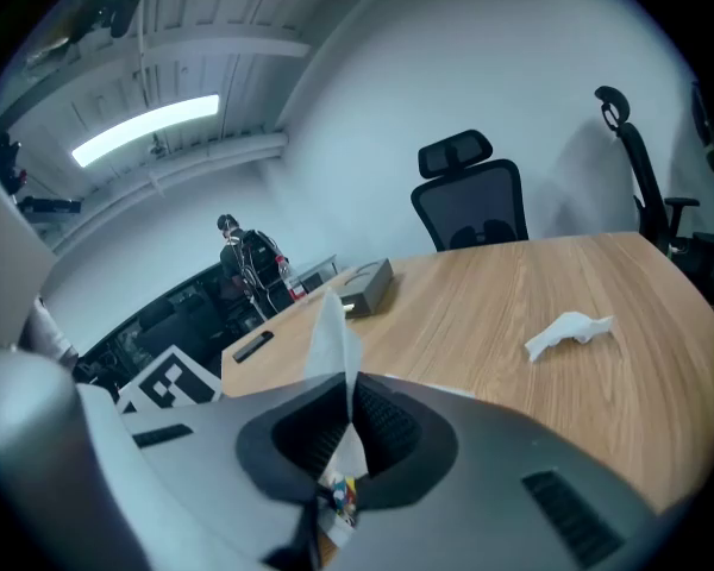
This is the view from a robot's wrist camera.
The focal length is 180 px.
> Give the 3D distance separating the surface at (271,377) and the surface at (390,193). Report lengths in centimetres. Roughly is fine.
147 centimetres
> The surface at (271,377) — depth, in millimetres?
347 millimetres
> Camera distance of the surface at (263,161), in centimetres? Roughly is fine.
207 centimetres
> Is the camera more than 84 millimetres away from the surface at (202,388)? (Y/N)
Y
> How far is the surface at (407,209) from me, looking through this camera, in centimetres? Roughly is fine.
134 centimetres
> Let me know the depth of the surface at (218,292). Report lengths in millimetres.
2164 millimetres
